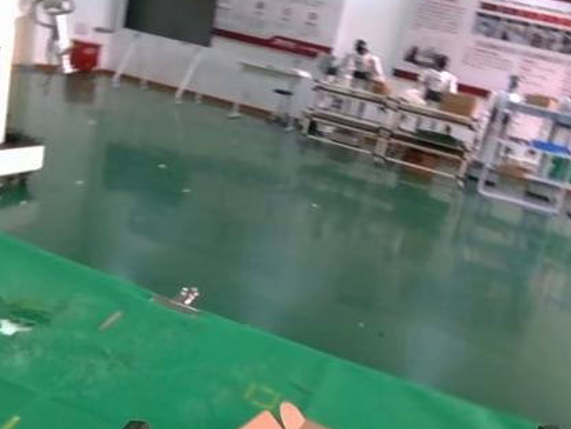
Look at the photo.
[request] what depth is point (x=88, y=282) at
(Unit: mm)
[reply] 856 mm or so.
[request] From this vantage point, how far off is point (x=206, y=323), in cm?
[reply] Roughly 80.5 cm from the viewpoint.
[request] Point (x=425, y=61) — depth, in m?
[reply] Looks like 6.086 m.
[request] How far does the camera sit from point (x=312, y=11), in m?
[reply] Roughly 6.318 m.
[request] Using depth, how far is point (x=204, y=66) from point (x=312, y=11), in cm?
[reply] That's roughly 147.1 cm.
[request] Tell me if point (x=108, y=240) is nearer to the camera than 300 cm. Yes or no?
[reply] Yes
